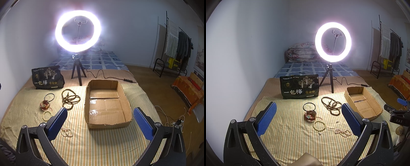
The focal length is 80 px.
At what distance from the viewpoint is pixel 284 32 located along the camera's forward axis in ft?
3.60

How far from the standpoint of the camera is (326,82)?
2.206 feet

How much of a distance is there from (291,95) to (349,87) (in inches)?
15.08

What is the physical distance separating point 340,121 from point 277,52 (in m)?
0.99

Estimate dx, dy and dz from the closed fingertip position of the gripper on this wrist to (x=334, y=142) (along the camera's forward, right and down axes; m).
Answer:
(0.109, 0.108, 0.223)

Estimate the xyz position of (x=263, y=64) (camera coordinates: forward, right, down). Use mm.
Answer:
(602, -391, -140)

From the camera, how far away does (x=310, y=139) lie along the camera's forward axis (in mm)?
264

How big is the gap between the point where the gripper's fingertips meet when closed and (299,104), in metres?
0.34

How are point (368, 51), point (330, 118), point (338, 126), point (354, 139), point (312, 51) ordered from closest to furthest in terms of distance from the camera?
point (354, 139) < point (338, 126) < point (330, 118) < point (312, 51) < point (368, 51)

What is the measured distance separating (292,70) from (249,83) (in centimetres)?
59.5

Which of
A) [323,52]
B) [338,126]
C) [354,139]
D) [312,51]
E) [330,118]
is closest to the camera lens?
[354,139]

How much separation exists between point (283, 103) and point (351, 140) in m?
0.43

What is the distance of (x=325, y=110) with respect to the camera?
40.2 centimetres

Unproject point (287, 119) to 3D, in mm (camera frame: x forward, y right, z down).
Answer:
(354, -108, 196)

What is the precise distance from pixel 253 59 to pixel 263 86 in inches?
10.09

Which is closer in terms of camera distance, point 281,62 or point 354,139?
point 354,139

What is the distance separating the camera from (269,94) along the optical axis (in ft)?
1.70

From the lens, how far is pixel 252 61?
17.03 inches

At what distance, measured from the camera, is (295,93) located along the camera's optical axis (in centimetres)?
47.7

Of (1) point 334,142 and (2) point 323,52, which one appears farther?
(2) point 323,52

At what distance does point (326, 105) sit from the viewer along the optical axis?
0.43m

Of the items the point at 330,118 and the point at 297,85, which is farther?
the point at 297,85

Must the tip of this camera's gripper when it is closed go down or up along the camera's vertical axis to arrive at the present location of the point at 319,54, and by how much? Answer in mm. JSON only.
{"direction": "up", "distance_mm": 190}

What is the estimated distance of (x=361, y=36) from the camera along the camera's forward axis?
4.704ft

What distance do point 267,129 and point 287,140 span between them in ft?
0.35

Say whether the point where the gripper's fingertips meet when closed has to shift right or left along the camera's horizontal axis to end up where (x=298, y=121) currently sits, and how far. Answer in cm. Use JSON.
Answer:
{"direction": "left", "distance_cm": 4.6}

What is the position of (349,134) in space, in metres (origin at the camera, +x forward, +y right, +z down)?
(0.260, 0.191, 0.244)
